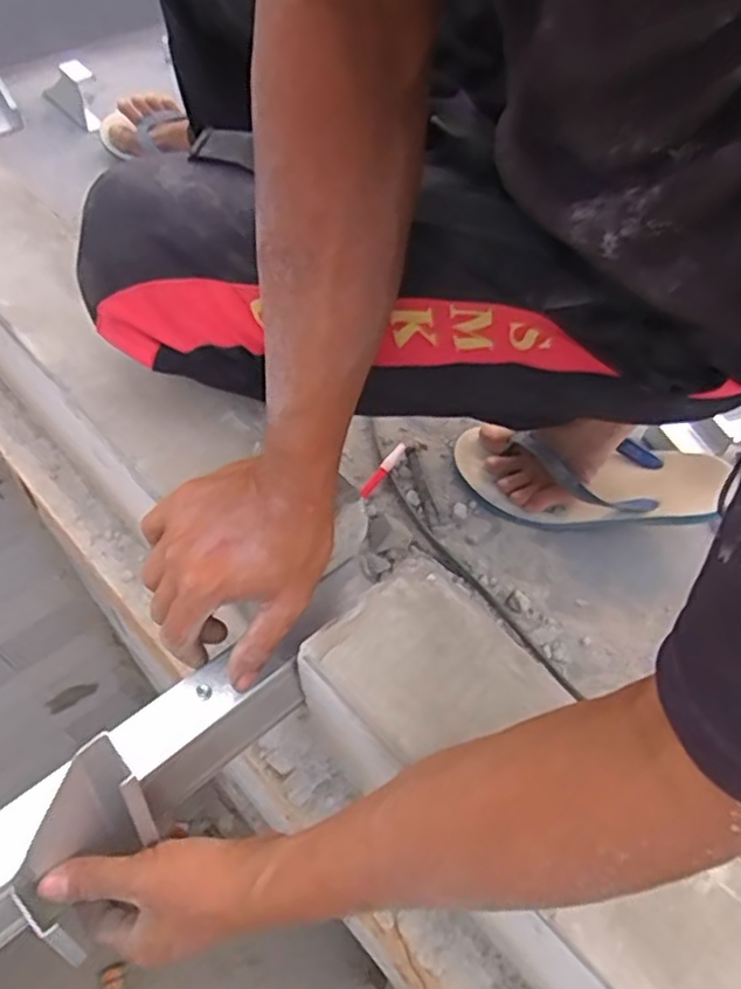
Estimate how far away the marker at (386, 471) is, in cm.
75.1
